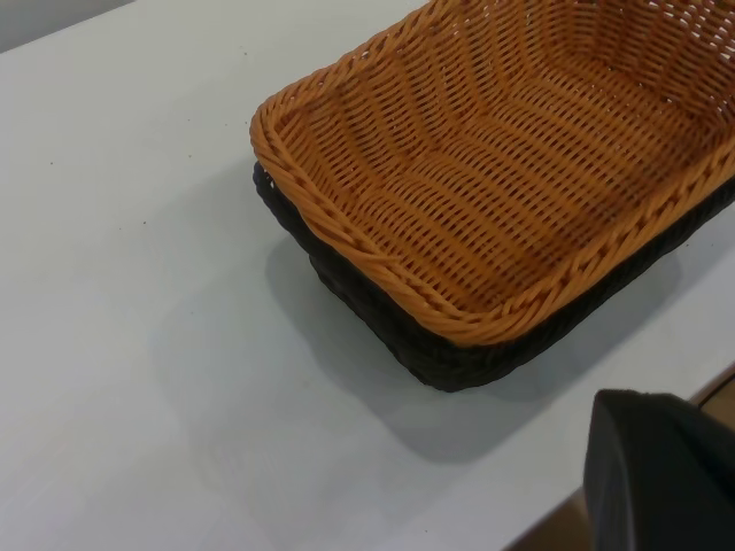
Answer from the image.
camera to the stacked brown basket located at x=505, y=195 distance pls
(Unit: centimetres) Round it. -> That's 48 cm.
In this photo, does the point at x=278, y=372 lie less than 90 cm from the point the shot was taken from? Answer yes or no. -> yes
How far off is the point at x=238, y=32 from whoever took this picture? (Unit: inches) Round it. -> Estimated at 26 in.
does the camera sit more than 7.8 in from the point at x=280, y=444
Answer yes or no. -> yes
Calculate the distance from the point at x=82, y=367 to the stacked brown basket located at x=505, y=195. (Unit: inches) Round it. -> They're about 12 in apart.
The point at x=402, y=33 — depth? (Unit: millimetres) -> Estimated at 442 mm.
